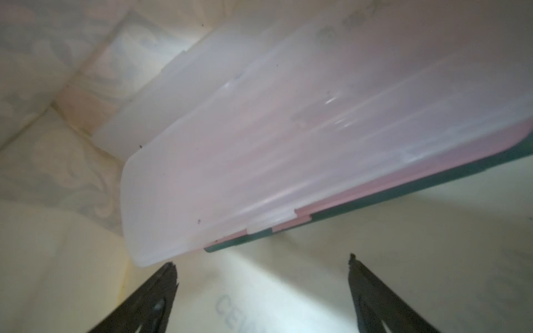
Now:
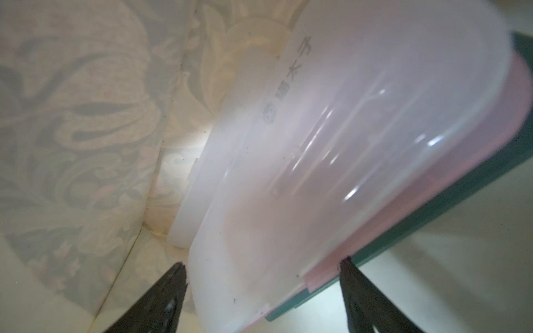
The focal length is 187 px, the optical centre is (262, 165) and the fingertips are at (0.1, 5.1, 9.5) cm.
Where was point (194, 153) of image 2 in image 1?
[176, 44]
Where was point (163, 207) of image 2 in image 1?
[96, 96]
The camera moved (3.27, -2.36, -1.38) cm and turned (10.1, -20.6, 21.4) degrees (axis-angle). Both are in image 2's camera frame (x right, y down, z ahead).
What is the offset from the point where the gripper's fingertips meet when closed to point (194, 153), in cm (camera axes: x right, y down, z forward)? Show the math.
In image 1: (176, 44)
Lens distortion: small, but non-square pixels can throw off triangulation
Estimated depth ≈ 15.9 cm
Right of the camera = (x - centre x) × depth / focal length = (194 - 262) × 15.9 / 187 = -5.8 cm
Down from the camera = (y - centre y) × depth / focal length = (153 - 165) × 15.9 / 187 = -1.0 cm
From the fingertips = (right, down, depth) - fingertips = (-5.8, -1.0, 15.9) - (0.1, 5.1, 9.5) = (-5.9, -6.1, 6.4) cm
If I closed now, would that point be between the fingertips? no
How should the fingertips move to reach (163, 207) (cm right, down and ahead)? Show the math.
In image 1: (96, 96)
Lens distortion: small, but non-square pixels can throw off triangulation
Estimated depth ≈ 19.5 cm
Right of the camera ≈ -10.3 cm
Down from the camera ≈ 4.2 cm
From the fingertips = (right, down, depth) - fingertips = (-10.3, 4.2, 19.5) - (0.1, 5.1, 9.5) = (-10.4, -0.9, 10.0) cm
If I closed now, would that point be between the fingertips? no
